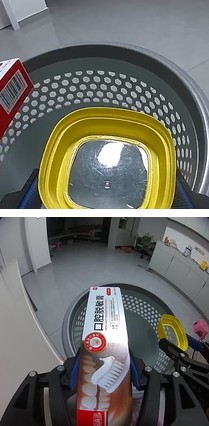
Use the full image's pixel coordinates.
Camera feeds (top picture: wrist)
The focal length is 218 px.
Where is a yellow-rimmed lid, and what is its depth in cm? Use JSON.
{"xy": [107, 170], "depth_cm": 12.4}
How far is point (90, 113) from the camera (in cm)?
13.3
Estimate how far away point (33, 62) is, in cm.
25.2
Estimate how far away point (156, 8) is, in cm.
183.8
